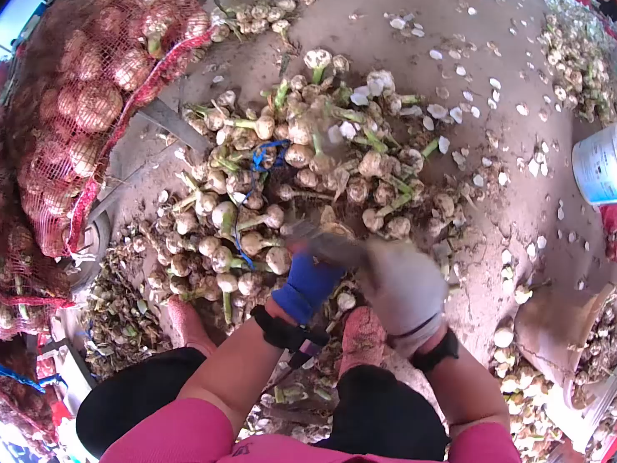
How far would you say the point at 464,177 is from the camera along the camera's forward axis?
0.519m

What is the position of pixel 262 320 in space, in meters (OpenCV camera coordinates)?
(-0.060, 0.113, 0.312)

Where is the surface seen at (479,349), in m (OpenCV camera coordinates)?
(0.430, 0.300, 0.492)

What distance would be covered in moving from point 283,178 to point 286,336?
37.3cm

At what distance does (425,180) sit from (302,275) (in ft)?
1.267

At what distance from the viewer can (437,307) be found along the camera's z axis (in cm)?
26.2

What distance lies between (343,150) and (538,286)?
611mm

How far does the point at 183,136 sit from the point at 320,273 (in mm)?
405

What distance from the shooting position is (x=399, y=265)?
0.833 ft

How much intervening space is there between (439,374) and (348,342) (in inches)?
10.77

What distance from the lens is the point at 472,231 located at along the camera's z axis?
1.681ft

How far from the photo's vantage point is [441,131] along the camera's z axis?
0.526 meters

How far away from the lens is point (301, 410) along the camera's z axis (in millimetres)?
533

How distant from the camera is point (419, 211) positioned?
1.753 feet

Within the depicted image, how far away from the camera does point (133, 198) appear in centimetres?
64.0

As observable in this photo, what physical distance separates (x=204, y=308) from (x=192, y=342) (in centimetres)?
9.4

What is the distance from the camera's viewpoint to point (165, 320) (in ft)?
2.025

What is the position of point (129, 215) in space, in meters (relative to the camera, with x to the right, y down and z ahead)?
(-0.546, -0.053, 0.638)
